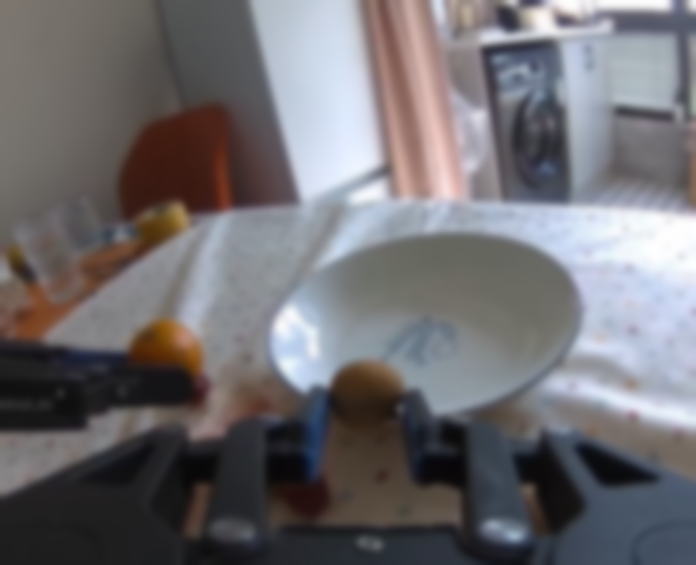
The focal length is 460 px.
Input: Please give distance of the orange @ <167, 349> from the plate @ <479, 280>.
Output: Looks like 23.5 centimetres.
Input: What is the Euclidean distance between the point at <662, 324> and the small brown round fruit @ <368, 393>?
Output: Close to 25.5 centimetres.
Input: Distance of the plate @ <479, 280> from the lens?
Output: 34.6 centimetres or so.
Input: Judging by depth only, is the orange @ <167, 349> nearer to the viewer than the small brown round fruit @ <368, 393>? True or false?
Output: False
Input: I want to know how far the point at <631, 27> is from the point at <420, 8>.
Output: I'd say 178.1 centimetres.
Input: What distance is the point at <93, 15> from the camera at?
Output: I'd say 112.3 centimetres.
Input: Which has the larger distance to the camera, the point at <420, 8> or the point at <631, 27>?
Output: The point at <631, 27> is more distant.
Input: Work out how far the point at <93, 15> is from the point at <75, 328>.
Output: The distance is about 121.7 centimetres.
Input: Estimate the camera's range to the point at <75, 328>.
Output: Its depth is about 47.1 centimetres.
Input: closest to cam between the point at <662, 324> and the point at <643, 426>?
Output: The point at <643, 426> is in front.
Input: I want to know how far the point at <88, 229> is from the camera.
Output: About 73.3 centimetres.
